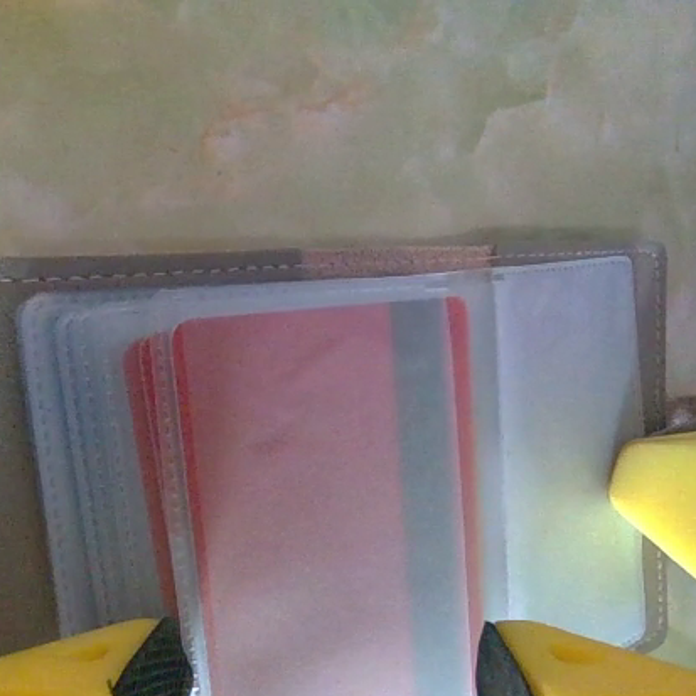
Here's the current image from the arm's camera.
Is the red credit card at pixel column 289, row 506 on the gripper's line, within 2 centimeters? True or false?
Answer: True.
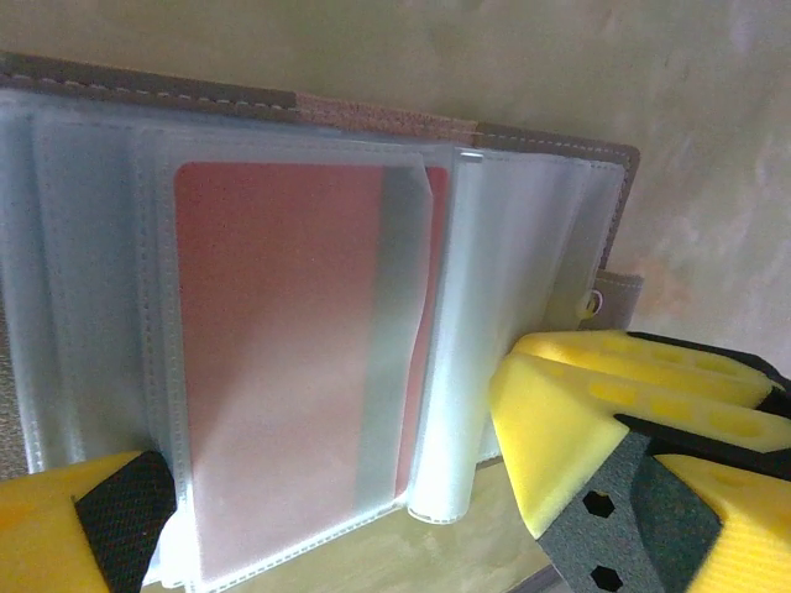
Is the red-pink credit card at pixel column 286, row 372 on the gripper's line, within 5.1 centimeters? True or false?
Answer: True.
